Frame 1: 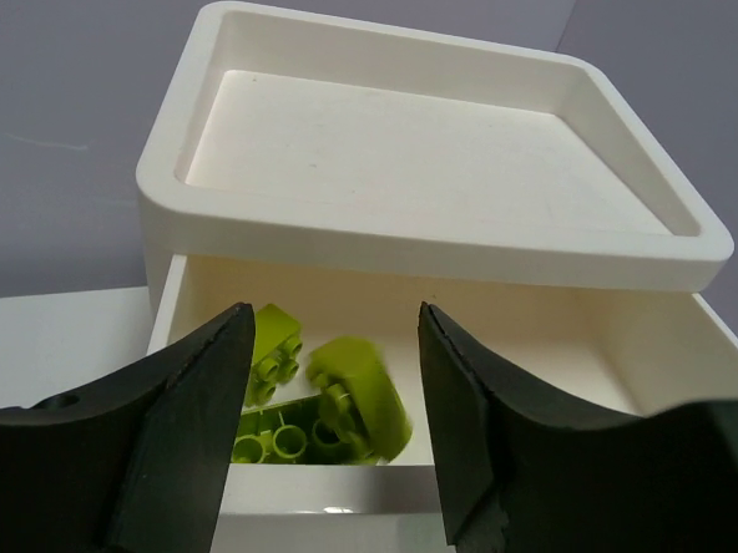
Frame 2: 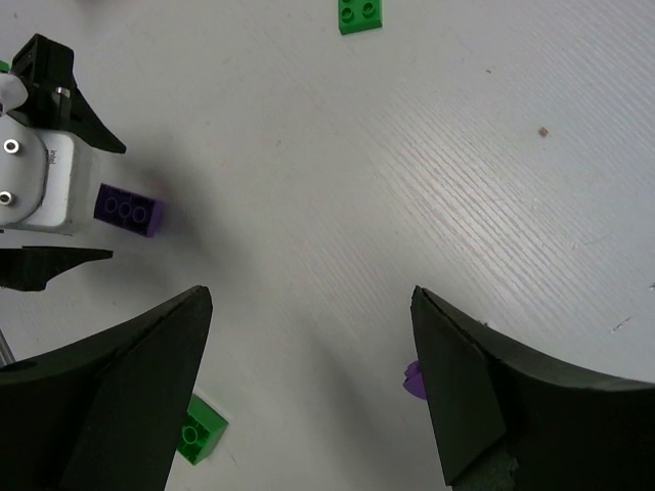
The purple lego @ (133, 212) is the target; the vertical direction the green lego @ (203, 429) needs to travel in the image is up.
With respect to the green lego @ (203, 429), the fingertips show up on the right side of the frame.
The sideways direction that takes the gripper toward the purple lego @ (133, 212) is left.
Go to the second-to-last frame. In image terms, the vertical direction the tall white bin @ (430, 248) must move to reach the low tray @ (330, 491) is down.
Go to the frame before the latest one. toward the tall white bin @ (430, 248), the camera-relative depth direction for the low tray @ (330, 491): farther
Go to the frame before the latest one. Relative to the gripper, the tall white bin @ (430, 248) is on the right.
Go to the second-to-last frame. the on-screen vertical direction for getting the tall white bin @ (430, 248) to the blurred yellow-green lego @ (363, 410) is down
